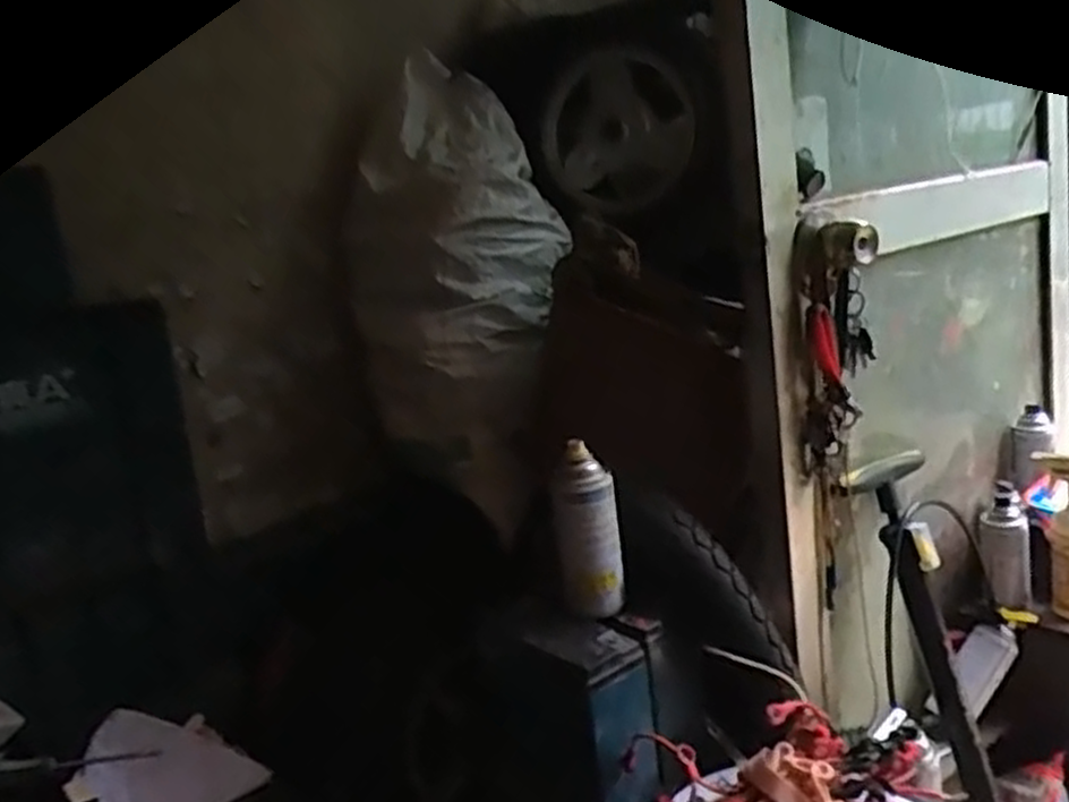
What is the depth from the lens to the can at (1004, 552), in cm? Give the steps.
Edge pixels: (1002, 480), (1006, 607)
Real size parallel to the image plane ≈ 17.8 cm
Size in the image = √((1006 - 1002)² + (607 - 480)²) = 127 px
Focal length ≈ 870 px
Distance from the camera = focal length × real size / size in the image = 870 × 17.8 / 127 = 121.9 cm
